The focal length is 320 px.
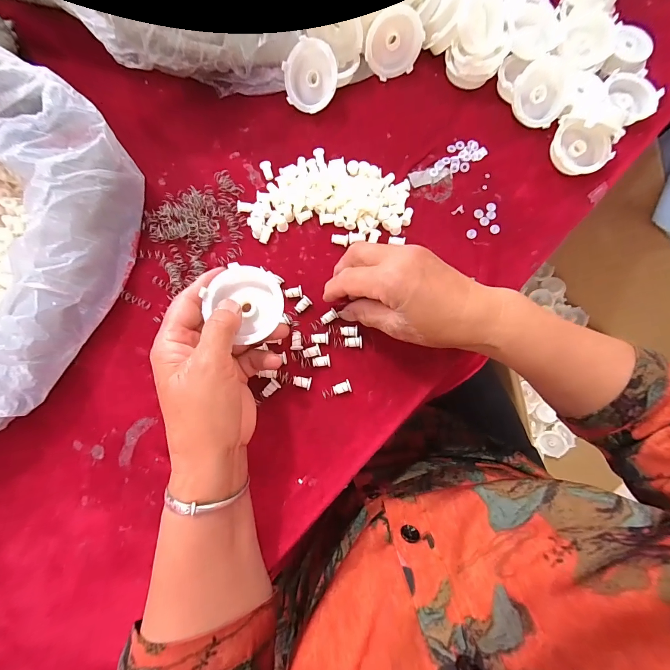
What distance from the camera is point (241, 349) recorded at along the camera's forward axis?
25.8 centimetres

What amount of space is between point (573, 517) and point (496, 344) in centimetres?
11.6

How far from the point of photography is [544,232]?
1.062 feet

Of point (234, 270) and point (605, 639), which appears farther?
point (234, 270)

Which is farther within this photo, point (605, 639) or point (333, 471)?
point (333, 471)

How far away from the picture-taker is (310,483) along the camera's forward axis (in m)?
0.271

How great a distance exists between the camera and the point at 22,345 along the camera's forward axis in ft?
0.762

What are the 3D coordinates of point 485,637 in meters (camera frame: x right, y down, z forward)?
(0.083, 0.168, 0.175)

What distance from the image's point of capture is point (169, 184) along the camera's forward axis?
323 mm

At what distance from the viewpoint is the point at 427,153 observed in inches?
13.19

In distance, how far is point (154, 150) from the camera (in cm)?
32.8

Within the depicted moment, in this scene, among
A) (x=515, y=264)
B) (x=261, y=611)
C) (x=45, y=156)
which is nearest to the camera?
(x=261, y=611)

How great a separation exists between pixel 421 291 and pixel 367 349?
0.089 m

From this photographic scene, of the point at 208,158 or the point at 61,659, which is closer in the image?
the point at 61,659

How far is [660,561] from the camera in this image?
0.142m

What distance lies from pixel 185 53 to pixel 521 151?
339mm

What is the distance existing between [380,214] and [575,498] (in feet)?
0.898

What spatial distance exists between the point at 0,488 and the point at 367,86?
51.7 cm

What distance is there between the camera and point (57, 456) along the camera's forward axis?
26.7cm

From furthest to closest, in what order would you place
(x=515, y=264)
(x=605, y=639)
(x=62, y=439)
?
(x=515, y=264) > (x=62, y=439) > (x=605, y=639)

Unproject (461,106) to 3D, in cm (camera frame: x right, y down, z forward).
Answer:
(14.0, -25.3, 34.9)

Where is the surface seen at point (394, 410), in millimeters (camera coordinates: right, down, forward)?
(54, 68, 286)

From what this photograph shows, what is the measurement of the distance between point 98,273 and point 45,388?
0.101 m
